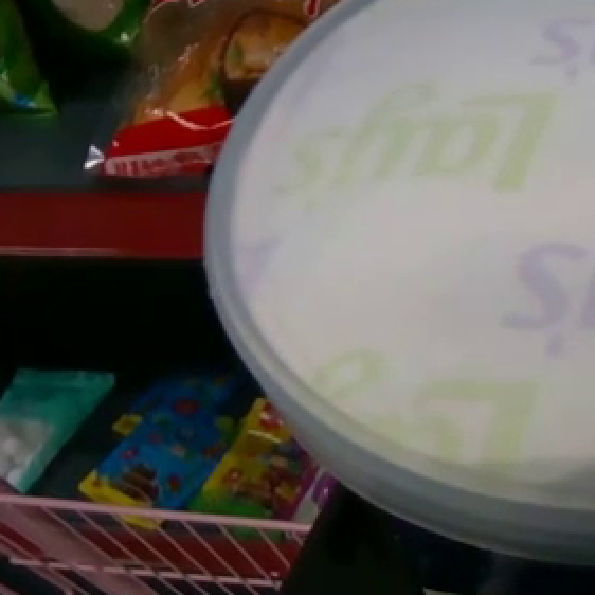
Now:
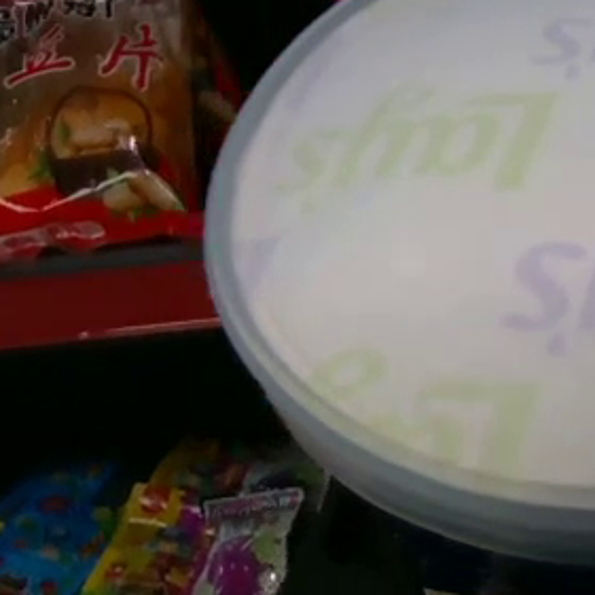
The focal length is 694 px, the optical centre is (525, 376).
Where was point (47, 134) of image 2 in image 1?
[222, 54]
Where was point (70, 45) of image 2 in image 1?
out of view
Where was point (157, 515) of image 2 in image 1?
[273, 431]
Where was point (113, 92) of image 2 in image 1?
[285, 16]
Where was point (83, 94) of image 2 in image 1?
[258, 17]
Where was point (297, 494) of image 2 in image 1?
hidden
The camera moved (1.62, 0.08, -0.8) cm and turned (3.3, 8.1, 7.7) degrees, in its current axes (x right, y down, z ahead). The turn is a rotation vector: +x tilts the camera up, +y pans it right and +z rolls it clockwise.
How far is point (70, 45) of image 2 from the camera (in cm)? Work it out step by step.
In image 1: out of view, so can't triangulate
Depth by eye ≈ 43.3 cm
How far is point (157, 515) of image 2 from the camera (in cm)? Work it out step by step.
In image 1: (273, 431)
Lens distortion: small
Without the rotation = (273, 431) rotated by (-3.3, -8.1, -7.7) degrees = (166, 519)
Shift in x = 166 - 157 = 9 px, too small to triangulate
Depth by eye ≈ 73.8 cm
